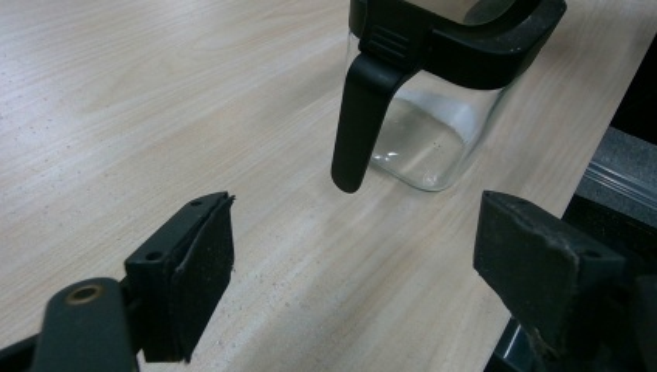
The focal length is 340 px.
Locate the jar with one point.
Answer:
(429, 132)

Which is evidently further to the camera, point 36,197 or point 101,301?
point 36,197

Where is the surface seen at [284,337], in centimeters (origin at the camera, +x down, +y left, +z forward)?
(5.8, 1.7, 12.9)

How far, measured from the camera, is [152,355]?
0.07m

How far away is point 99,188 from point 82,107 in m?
0.07

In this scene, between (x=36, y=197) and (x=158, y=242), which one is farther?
(x=36, y=197)

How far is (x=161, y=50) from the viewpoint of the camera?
246mm

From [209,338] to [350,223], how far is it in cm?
7.8

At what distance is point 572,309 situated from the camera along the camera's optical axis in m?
0.07

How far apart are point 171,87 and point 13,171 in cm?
9.5

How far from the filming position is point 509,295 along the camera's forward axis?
0.275 ft

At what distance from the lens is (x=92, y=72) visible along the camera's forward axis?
223mm

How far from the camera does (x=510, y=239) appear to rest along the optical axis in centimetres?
8.3

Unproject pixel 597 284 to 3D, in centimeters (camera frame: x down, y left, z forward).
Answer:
(1.9, -5.1, 6.4)

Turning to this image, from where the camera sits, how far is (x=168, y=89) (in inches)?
8.57

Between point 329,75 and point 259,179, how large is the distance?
10.5 centimetres

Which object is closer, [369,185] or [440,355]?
[440,355]

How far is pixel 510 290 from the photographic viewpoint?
0.271ft
